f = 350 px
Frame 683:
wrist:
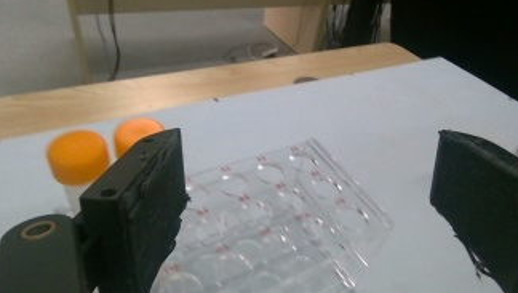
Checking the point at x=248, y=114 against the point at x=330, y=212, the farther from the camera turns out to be the point at x=248, y=114.
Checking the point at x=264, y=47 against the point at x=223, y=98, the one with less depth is the point at x=223, y=98.
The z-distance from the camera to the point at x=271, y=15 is 88.7 in.
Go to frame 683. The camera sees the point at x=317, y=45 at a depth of 74.0 in.
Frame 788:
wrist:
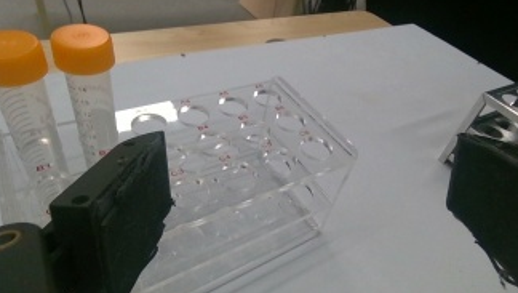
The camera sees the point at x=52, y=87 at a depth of 11.7 in.
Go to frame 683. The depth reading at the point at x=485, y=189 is 3.1 in.
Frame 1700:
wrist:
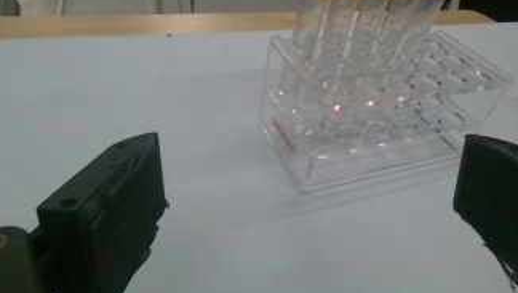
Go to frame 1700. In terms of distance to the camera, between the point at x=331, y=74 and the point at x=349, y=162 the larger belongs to the point at x=349, y=162.
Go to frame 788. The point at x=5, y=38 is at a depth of 4.8 in.
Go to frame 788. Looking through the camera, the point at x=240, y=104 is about 8.0 in away.
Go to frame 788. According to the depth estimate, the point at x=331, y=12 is 57.8 in from the camera.
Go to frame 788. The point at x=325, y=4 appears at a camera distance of 58.1 in.
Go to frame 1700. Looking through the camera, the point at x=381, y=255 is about 7.9 in away.
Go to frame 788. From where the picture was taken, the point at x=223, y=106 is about 7.8 in away.
